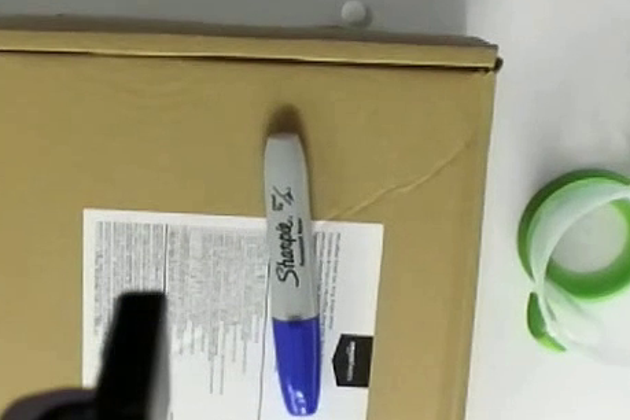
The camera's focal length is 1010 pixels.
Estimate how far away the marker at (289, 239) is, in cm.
47.8
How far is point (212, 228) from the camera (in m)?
0.463
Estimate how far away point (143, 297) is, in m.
0.152
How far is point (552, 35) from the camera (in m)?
0.524
